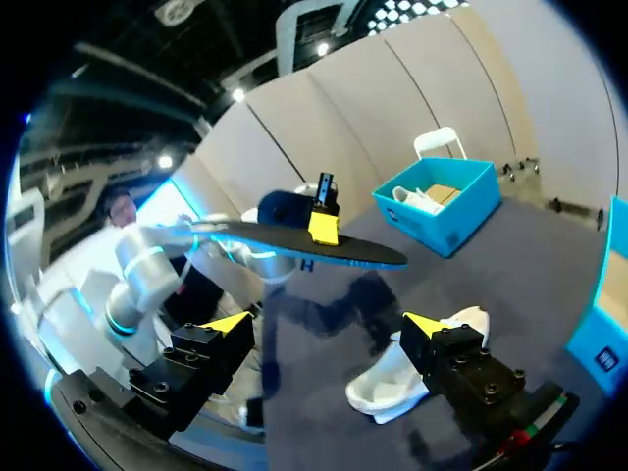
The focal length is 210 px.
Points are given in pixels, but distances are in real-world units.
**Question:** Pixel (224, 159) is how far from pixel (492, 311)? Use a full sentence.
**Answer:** In the real scene, pixel (492, 311) and pixel (224, 159) are separated by 2.027 meters, point to point.

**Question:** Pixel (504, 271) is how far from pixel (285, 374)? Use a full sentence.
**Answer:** In the real scene, pixel (285, 374) and pixel (504, 271) are separated by 0.630 meters, point to point.

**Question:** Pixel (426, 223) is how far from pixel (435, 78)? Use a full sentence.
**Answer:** In the real scene, pixel (435, 78) and pixel (426, 223) are separated by 1.829 meters, point to point.

